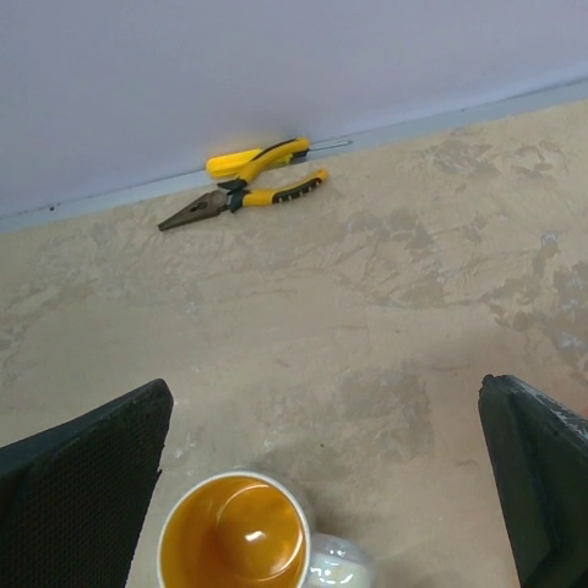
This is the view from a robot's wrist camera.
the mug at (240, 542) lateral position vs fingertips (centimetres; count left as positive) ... 8.4
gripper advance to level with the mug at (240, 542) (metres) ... 0.051
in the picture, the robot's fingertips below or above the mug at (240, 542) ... above
